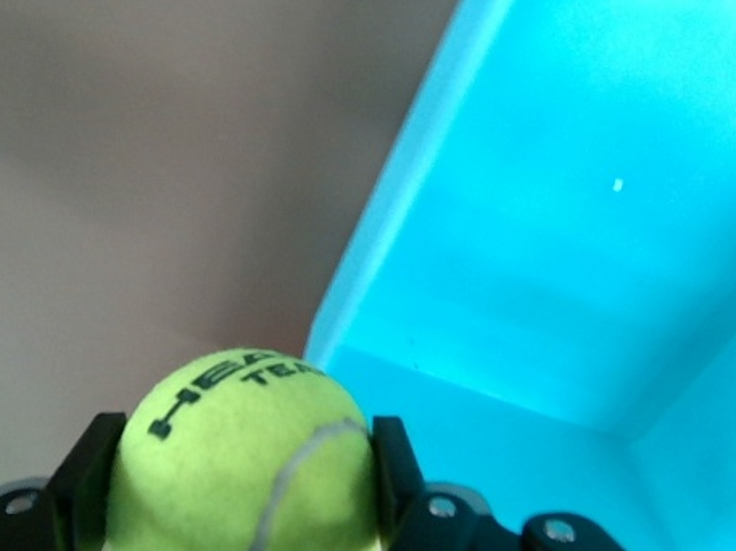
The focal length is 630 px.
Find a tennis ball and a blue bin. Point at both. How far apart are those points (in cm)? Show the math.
Tennis ball: at (242, 501), depth ≈ 11.5 cm
Blue bin: at (567, 292), depth ≈ 35.9 cm
Offset across the image ≈ 16.8 cm
Depth offset = 35.9 - 11.5 = 24.4 cm
Total distance = √(offset across the image² + depth offset²) = √(16.8² + 24.4²) = 29.6 cm
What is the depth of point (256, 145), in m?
0.33
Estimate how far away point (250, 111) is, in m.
0.32
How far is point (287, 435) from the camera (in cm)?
12.3
